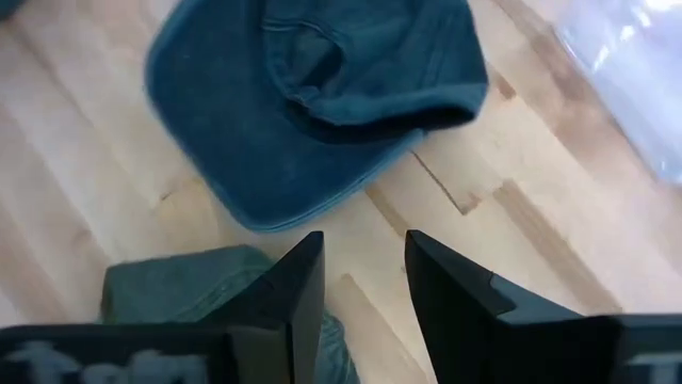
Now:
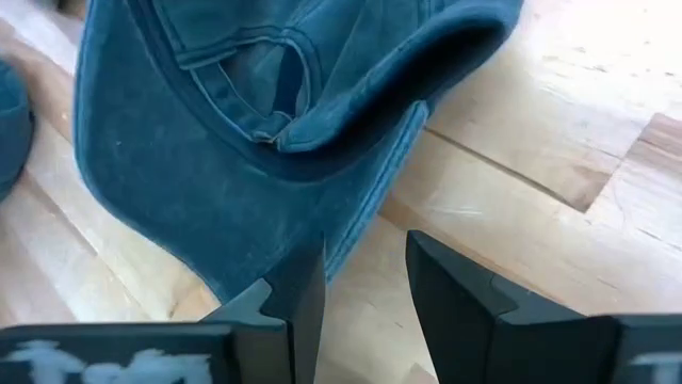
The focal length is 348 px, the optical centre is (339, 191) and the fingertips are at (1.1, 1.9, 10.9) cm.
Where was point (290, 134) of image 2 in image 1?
[323, 108]
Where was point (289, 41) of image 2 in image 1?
[339, 43]
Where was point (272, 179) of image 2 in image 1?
[293, 129]
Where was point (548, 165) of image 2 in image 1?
[456, 186]
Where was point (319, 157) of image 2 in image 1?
[336, 129]
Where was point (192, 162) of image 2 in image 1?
[233, 93]
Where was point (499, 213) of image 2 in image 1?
[425, 203]
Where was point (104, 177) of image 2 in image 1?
[160, 76]
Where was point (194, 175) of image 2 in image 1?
[231, 103]
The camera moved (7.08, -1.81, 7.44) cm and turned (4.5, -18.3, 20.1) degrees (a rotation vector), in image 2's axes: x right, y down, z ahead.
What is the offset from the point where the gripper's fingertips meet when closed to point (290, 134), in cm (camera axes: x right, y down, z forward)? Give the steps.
Match in image 1: (323, 108)
Lens distortion: small
With the camera's turn undone = (323, 108) rotated by (-4.5, 18.3, -20.1) degrees = (410, 125)
Shift in x = 410 - 290 = 120 px
Pixels from centre = 410 - 339 = 71 px
Depth = (focal length × move right - pixels from centre × move ahead) / shift = (348 × 7.08 - 71 × 7.44) / 120 = (2463.84 - 528.24) / 120 = 1935.6 / 120 = 16.1 cm
Right of the camera = (x - centre x) × depth / focal length = (290 - 339) × 16.1 / 348 = -2.3 cm
Down from the camera = (y - centre y) × depth / focal length = (134 - 191) × 16.1 / 348 = -2.6 cm
From the fingertips = (right, down, depth) - fingertips = (-2.3, -2.6, 16.1) - (1.1, 1.9, 10.9) = (-3.4, -4.5, 5.2) cm
Between the fingers? no
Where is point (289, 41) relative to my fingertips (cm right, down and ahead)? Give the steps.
Match in image 1: (339, 43)
Lens distortion: small
With the camera's turn undone = (339, 43) rotated by (-4.5, 18.3, -20.1) degrees = (402, 60)
Shift in x = 402 - 289 = 113 px
Pixels from centre = 402 - 339 = 63 px
Depth = (focal length × move right - pixels from centre × move ahead) / shift = (348 × 7.08 - 63 × 7.44) / 113 = (2463.84 - 468.72) / 113 = 1995.12 / 113 = 17.7 cm
Right of the camera = (x - centre x) × depth / focal length = (289 - 339) × 17.7 / 348 = -2.5 cm
Down from the camera = (y - centre y) × depth / focal length = (41 - 191) × 17.7 / 348 = -7.6 cm
From the fingertips = (right, down, depth) - fingertips = (-2.5, -7.6, 17.7) - (1.1, 1.9, 10.9) = (-3.6, -9.5, 6.8) cm
Between the fingers? no
